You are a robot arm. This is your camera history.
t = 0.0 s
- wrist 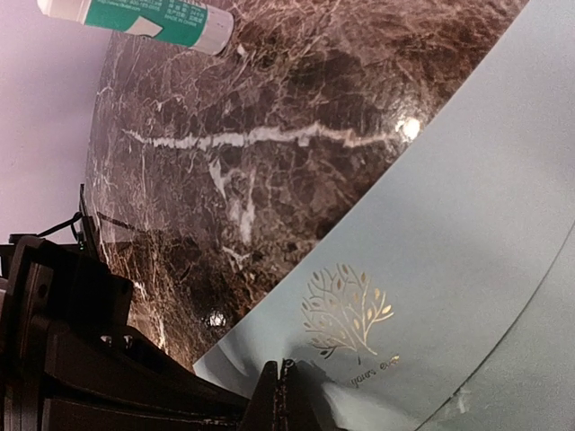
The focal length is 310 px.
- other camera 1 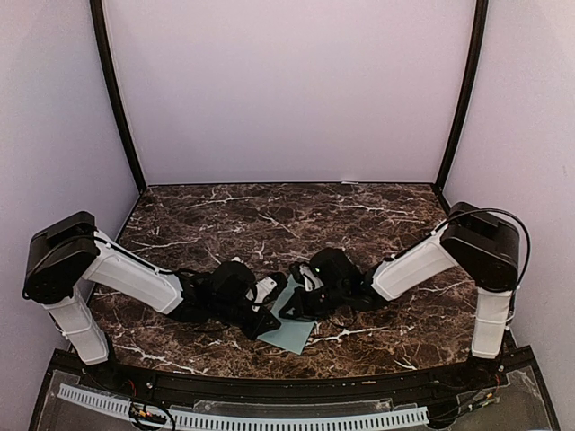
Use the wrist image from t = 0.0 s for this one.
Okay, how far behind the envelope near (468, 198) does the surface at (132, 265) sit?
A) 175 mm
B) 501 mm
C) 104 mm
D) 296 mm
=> A)
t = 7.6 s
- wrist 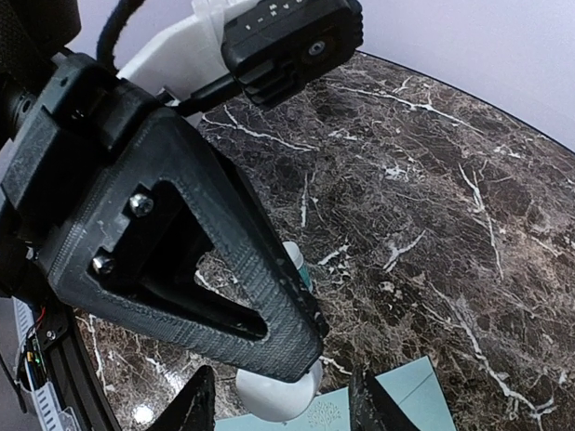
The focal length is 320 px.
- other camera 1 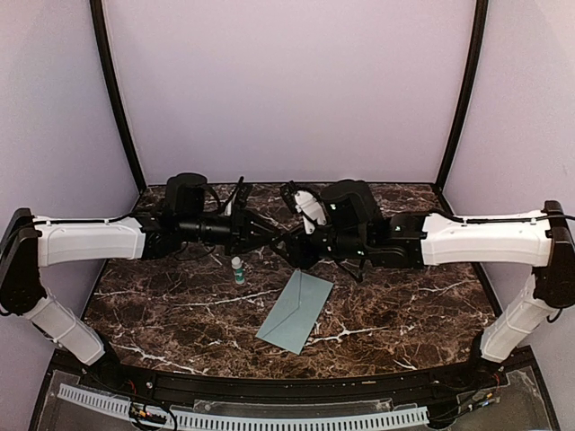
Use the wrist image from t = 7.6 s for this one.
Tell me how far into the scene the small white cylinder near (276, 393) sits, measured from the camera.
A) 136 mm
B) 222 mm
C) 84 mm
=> C)
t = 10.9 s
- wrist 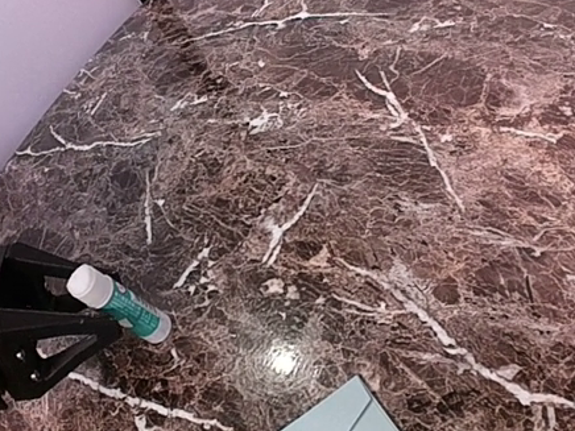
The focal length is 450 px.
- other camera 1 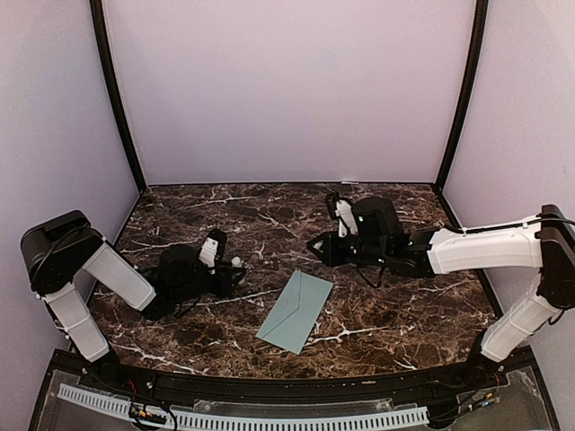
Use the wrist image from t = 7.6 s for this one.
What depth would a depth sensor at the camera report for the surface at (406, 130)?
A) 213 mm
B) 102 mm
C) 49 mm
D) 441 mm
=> D)
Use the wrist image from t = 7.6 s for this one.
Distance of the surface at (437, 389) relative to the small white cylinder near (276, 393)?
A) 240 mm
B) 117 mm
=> A)
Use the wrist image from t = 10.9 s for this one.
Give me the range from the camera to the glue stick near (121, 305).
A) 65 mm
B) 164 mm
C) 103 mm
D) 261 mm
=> D)
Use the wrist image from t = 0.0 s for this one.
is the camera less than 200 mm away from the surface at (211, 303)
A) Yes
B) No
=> A)
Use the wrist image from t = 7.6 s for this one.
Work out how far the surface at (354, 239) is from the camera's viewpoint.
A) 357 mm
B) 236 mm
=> A)
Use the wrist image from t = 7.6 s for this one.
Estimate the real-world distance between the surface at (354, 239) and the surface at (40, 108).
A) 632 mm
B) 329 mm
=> B)
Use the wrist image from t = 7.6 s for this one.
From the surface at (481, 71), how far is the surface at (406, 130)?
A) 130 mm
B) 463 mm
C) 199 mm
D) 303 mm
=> C)
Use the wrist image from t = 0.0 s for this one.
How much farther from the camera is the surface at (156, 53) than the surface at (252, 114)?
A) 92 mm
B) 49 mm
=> A)
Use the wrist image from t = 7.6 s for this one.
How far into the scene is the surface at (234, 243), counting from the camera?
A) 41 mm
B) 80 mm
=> B)
